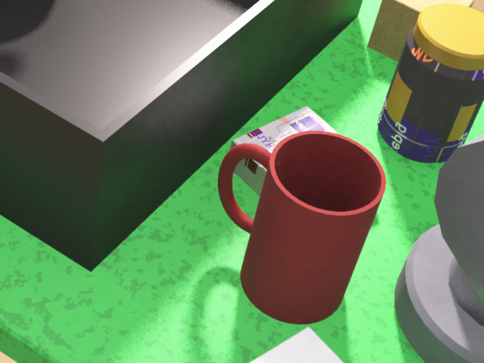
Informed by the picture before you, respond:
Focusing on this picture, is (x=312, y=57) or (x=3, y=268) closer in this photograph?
(x=3, y=268)

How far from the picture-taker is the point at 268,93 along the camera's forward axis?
0.798 metres

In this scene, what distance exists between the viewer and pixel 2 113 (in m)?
0.609

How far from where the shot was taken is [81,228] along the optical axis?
0.632 meters

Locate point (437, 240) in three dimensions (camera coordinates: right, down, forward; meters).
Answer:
(0.135, 0.041, 0.680)

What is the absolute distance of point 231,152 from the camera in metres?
0.639

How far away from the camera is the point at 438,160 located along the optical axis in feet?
2.558

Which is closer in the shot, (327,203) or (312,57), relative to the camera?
(327,203)

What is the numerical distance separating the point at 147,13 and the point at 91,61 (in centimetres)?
8.7

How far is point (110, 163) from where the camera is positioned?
594 millimetres

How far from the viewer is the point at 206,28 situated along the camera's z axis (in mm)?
860

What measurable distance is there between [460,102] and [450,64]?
0.035 meters

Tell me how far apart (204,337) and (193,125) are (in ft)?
0.491

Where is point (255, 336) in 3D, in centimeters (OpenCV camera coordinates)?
(0.9, 10.1, 64.0)

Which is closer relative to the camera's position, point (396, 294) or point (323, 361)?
point (323, 361)

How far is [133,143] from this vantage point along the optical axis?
610 mm

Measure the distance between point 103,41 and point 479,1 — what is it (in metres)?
1.736

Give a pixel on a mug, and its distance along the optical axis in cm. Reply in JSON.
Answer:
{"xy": [299, 236], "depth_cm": 59.4}
